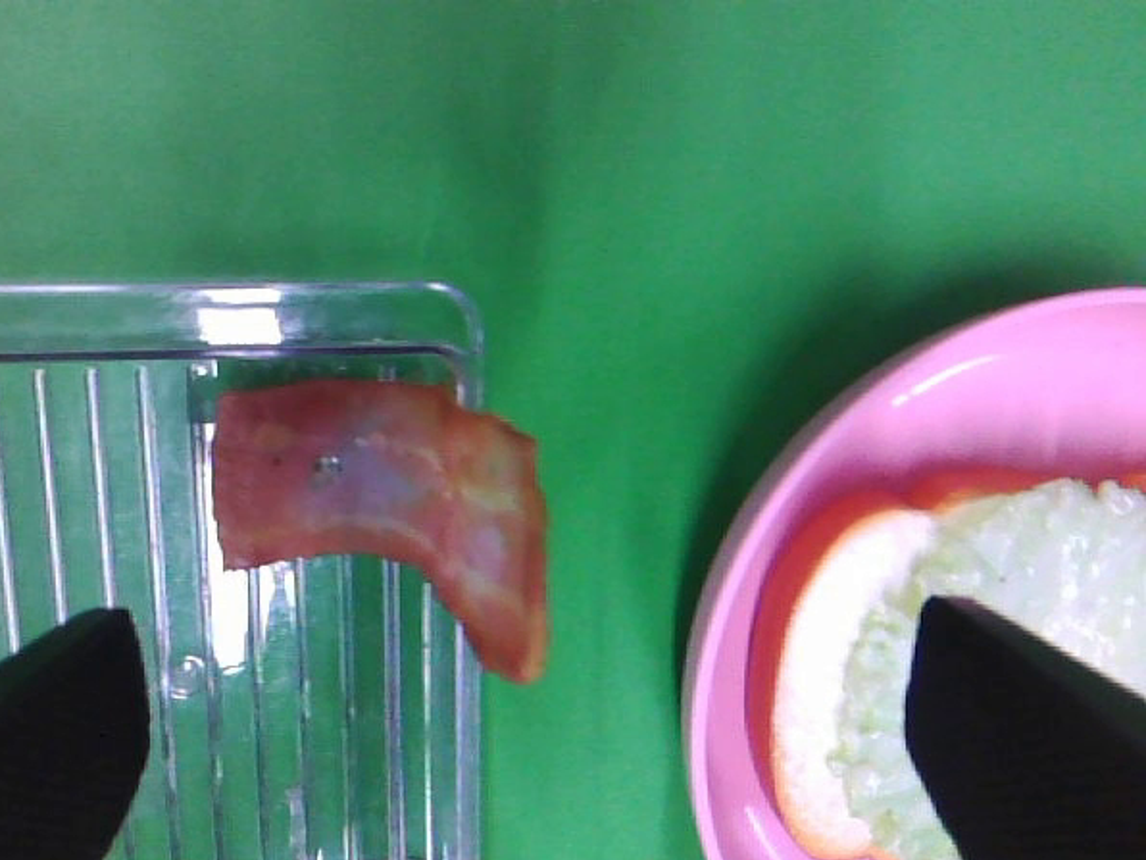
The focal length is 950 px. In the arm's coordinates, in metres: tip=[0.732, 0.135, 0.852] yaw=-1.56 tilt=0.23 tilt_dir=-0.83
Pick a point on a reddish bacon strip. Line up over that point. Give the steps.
Reddish bacon strip: pixel (331, 466)
Going straight down, the gripper lands at: (479, 552)
Gap right in the picture ≈ -0.025 m
Gap up in the picture ≈ -0.004 m
Picture right, in the arm's axes = (cos(yaw), sin(yaw)) = (cos(-1.56), sin(-1.56)) = (0.011, -1.000)
Picture up, in the arm's axes = (-sin(yaw), cos(yaw)) = (1.000, 0.011)
Move = gap right × picture right + gap up × picture up = -0.025 × (0.011, -1.000) + (-0.004) × (1.000, 0.011) = (-0.004, 0.025) m
New position = tip + move = (0.732, 0.135) + (-0.004, 0.025) = (0.728, 0.160) m
Length of the move = √((-0.004)² + 0.025²) = 0.025 m
Lined up to begin with (within 0.02 m)? 0.025 ≥ 0.02, so no
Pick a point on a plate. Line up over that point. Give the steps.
Plate: pixel (1033, 385)
Going straight down, the gripper lands at: (479, 552)
Gap right in the picture ≈ 0.152 m
Gap up in the picture ≈ 0.015 m
Picture right, in the arm's axes = (cos(yaw), sin(yaw)) = (cos(-1.56), sin(-1.56)) = (0.011, -1.000)
Picture up, in the arm's axes = (-sin(yaw), cos(yaw)) = (1.000, 0.011)
Move = gap right × picture right + gap up × picture up = 0.152 × (0.011, -1.000) + 0.015 × (1.000, 0.011) = (0.017, -0.152) m
New position = tip + move = (0.732, 0.135) + (0.017, -0.152) = (0.749, -0.017) m
Length of the move = √(0.017² + (-0.152)²) = 0.153 m
Lined up to begin with (within 0.02 m)? 0.153 ≥ 0.02, so no
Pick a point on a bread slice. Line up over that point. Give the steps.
Bread slice: pixel (870, 556)
Going straight down, the gripper lands at: (479, 552)
Gap right in the picture ≈ 0.102 m
Gap up in the picture ≈ -0.023 m
Picture right, in the arm's axes = (cos(yaw), sin(yaw)) = (cos(-1.56), sin(-1.56)) = (0.011, -1.000)
Picture up, in the arm's axes = (-sin(yaw), cos(yaw)) = (1.000, 0.011)
Move = gap right × picture right + gap up × picture up = 0.102 × (0.011, -1.000) + (-0.023) × (1.000, 0.011) = (-0.022, -0.102) m
New position = tip + move = (0.732, 0.135) + (-0.022, -0.102) = (0.710, 0.033) m
Length of the move = √((-0.022)² + (-0.102)²) = 0.104 m
Lined up to begin with (within 0.02 m)? 0.104 ≥ 0.02, so no
